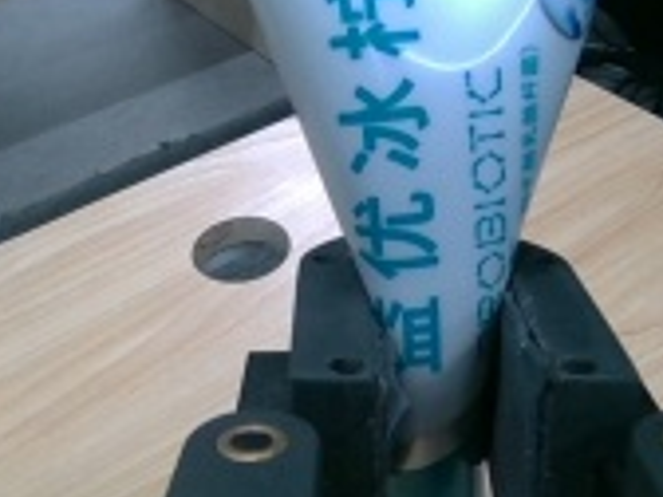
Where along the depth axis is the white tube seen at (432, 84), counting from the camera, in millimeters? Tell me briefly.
In this image, the depth of the white tube seen at (432, 84) is roughly 76 mm.
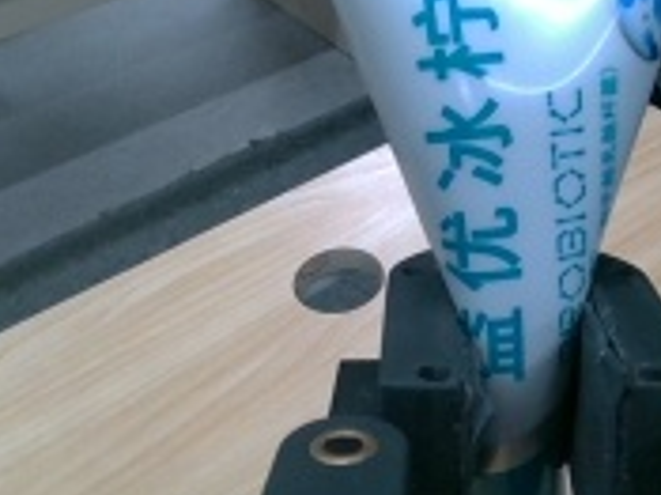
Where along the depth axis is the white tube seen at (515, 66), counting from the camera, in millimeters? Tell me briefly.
In this image, the depth of the white tube seen at (515, 66) is roughly 73 mm.
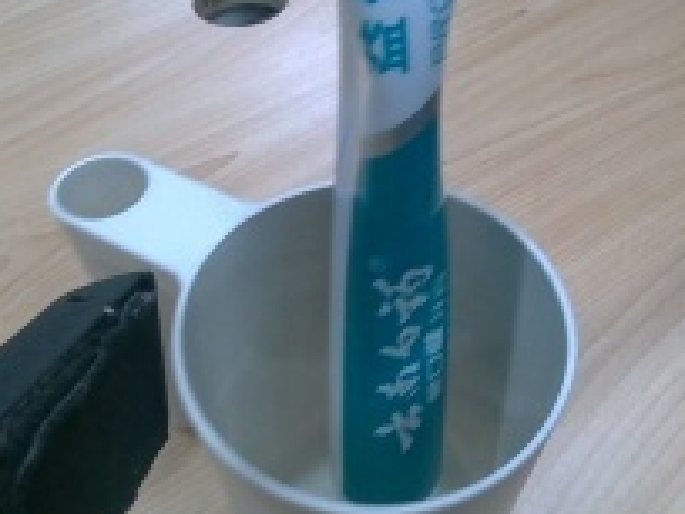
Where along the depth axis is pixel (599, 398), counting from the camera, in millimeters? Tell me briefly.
In this image, the depth of pixel (599, 398) is roughly 231 mm.
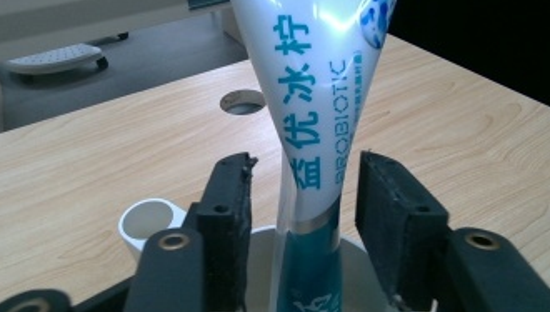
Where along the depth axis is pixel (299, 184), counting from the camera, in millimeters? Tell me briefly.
In this image, the depth of pixel (299, 184) is roughly 83 mm.
